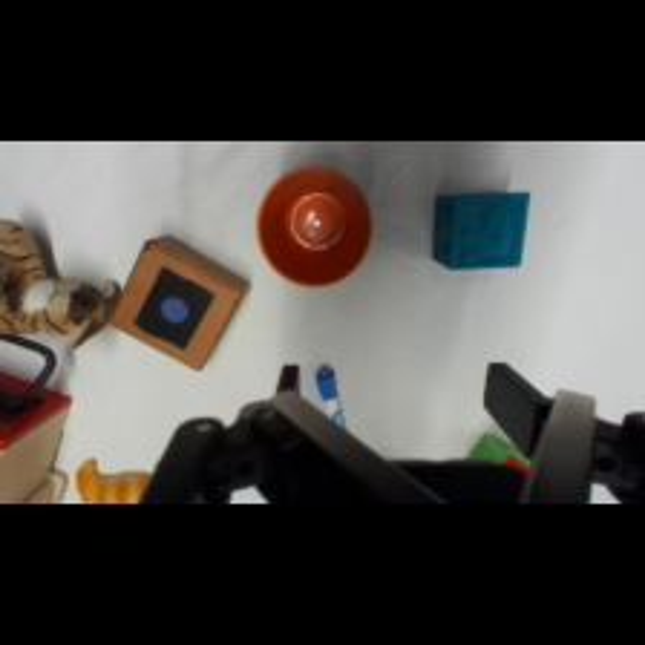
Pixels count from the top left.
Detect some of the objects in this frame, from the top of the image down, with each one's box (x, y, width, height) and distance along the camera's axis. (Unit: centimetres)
- orange bowl: [256, 167, 115, 121]; 30.9 cm
- teal cube block: [432, 193, 98, 78]; 26.5 cm
- tiger plush toy: [0, 222, 118, 126]; 27.8 cm
- brown wooden box: [112, 236, 139, 135]; 29.4 cm
- blue marker: [317, 366, 29, 63]; 34.5 cm
- red and beige box: [0, 374, 72, 130]; 32.5 cm
- green block: [469, 435, 61, 31]; 36.3 cm

